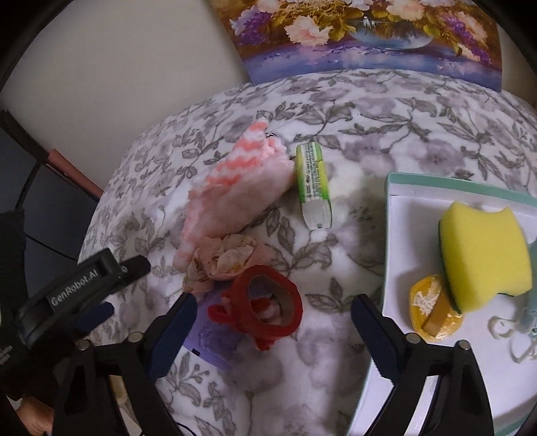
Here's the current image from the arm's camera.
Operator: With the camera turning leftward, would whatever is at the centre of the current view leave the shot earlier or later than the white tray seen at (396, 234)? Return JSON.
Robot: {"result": "later"}
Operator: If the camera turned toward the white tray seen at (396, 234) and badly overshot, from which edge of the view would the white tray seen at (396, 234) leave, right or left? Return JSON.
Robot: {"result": "left"}
